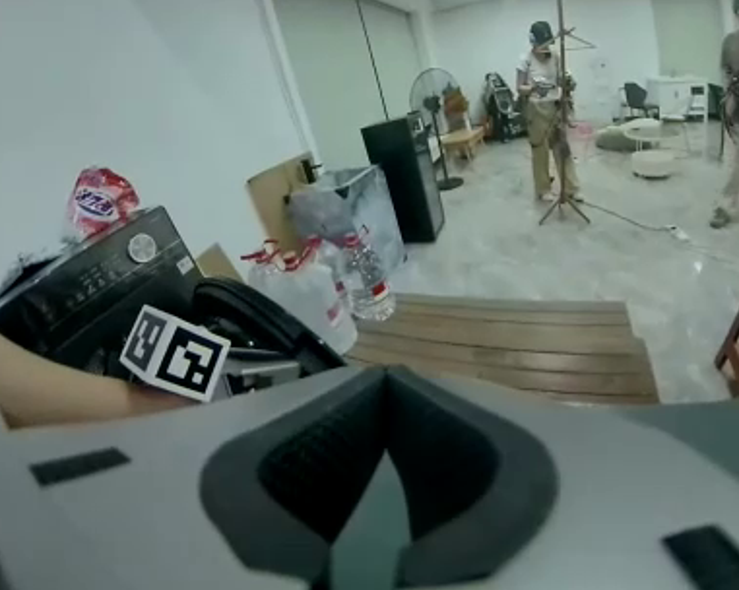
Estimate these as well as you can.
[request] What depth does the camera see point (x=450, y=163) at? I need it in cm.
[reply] 423.8
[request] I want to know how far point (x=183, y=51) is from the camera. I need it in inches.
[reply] 42.1
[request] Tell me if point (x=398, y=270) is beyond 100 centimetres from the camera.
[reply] yes
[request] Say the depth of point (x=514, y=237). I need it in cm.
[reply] 211.4
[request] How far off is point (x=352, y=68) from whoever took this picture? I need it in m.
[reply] 2.550
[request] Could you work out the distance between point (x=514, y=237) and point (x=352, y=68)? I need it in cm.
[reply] 246.8
